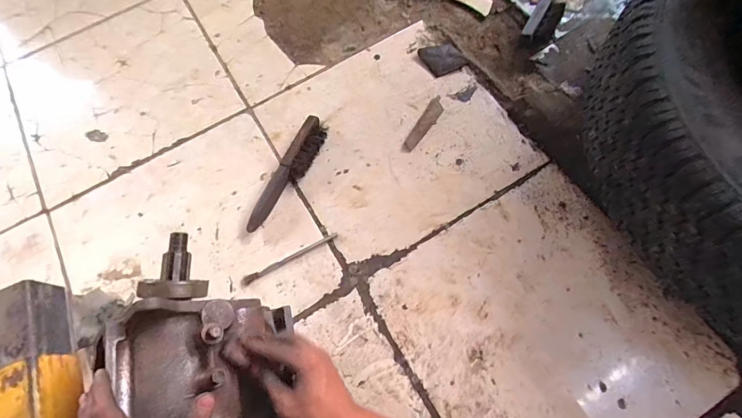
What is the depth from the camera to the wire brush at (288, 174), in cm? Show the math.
Opposite edges: (319, 120), (250, 233)
Physical size across the view ≈ 23.2 cm
Size in pixels = √((319 − 250)² + (233 − 120)²) = 132 px
Focal length ≈ 390 px
Depth = focal length × physical size ÷ size in pixels = 390 × 23.2 ÷ 132 = 68.5 cm
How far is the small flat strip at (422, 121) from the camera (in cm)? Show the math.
Opposite edges: (440, 96), (403, 152)
Physical size across the view ≈ 12.3 cm
Size in pixels = √((440 − 403)² + (152 − 96)²) = 67 px
Depth = focal length × physical size ÷ size in pixels = 390 × 12.3 ÷ 67 = 71.6 cm
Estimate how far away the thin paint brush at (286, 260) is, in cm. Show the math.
Opposite edges: (241, 283), (335, 233)
Physical size across the view ≈ 17.7 cm
Size in pixels = √((335 − 241)² + (283 − 233)²) = 106 px
Depth = focal length × physical size ÷ size in pixels = 390 × 17.7 ÷ 106 = 65.1 cm
